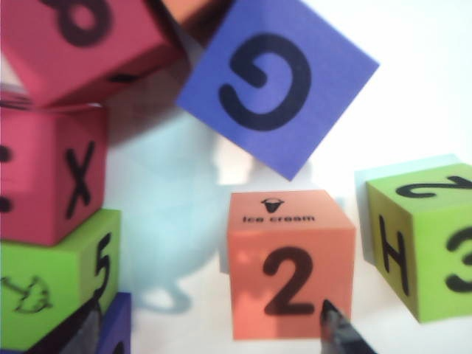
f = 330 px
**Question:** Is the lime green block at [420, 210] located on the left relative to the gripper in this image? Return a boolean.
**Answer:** False

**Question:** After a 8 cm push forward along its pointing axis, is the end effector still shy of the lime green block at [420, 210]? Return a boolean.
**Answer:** False

